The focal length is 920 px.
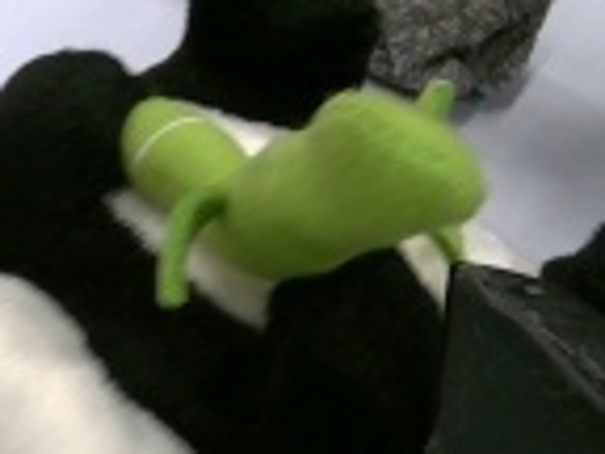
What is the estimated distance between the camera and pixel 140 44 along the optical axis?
0.369m

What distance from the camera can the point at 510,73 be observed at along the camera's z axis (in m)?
0.401

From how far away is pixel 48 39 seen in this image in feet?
1.155

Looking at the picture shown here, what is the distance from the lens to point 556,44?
1.520 feet

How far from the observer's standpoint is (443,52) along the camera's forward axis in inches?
14.64

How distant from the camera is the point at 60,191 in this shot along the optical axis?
185mm
